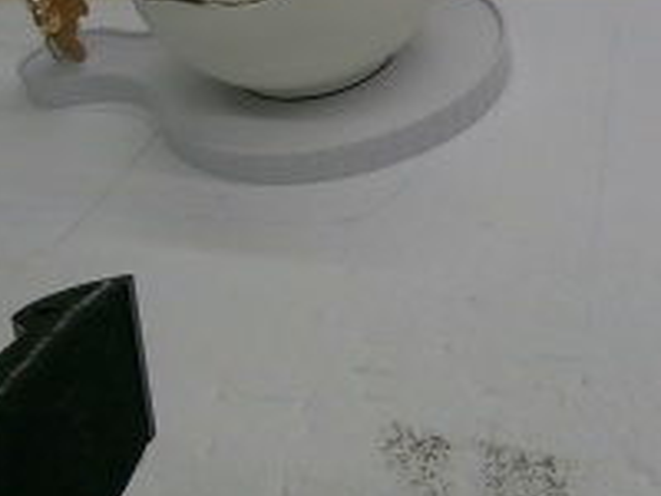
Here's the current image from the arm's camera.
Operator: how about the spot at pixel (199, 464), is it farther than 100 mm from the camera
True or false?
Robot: true
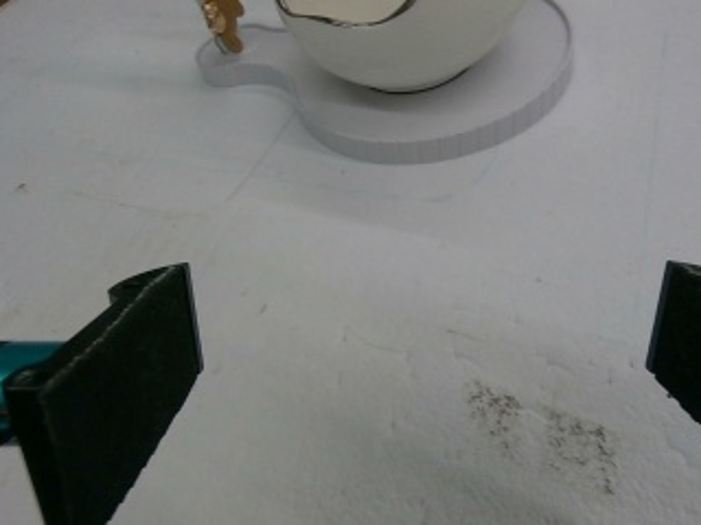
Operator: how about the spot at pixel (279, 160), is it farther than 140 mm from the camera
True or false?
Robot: true
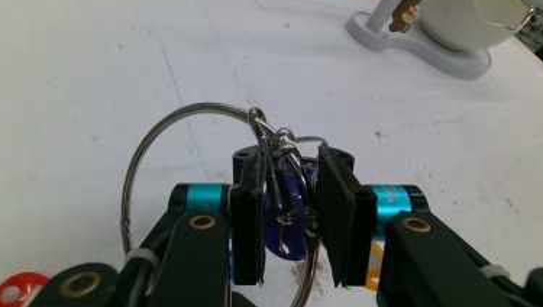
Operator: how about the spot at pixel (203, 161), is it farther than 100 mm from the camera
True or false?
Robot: true
